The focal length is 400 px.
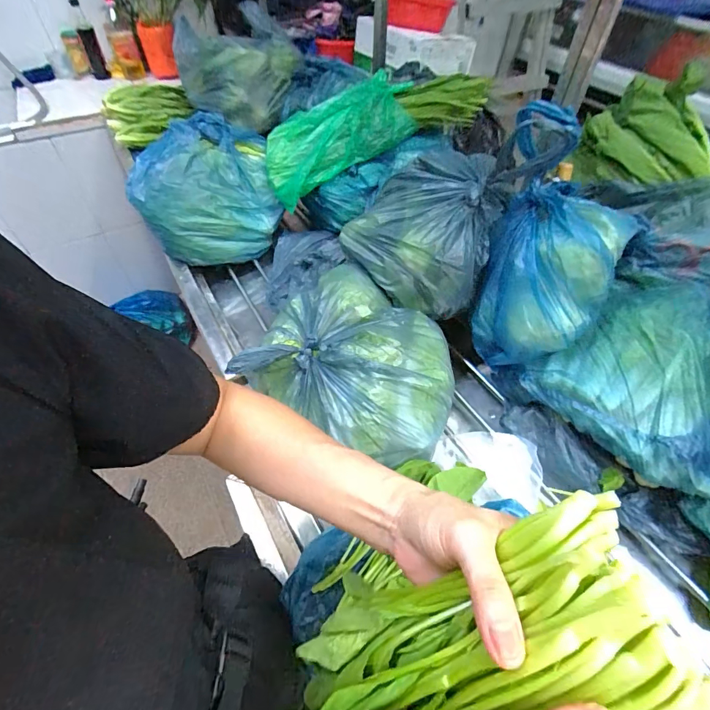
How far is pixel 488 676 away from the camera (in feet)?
0.62

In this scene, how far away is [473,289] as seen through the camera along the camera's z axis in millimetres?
570

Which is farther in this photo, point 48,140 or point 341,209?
point 48,140

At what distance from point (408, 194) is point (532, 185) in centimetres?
15.6

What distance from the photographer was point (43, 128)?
118.9 centimetres

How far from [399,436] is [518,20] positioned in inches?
94.38

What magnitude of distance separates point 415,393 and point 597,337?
0.810 ft

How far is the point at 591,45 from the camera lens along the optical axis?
52.7cm

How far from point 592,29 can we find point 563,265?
0.33m

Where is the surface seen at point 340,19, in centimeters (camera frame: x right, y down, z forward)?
(-5.1, -113.4, 129.4)

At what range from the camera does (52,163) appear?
124.5 cm

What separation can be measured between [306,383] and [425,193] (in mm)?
297

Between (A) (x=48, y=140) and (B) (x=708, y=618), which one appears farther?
(A) (x=48, y=140)

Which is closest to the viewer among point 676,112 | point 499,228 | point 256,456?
point 256,456

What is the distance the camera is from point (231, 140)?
779 millimetres

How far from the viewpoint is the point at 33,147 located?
121.6 centimetres

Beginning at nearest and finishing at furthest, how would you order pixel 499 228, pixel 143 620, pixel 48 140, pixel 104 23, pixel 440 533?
pixel 143 620 → pixel 440 533 → pixel 499 228 → pixel 48 140 → pixel 104 23

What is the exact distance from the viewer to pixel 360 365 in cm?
46.6

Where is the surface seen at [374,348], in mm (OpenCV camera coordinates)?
(22, -8, 471)

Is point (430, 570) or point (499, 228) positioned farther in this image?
point (499, 228)

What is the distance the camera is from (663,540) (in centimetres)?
47.5

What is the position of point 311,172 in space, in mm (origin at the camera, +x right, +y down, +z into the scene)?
(-82, -345, 737)

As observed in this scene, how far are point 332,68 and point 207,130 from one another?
12.11 inches
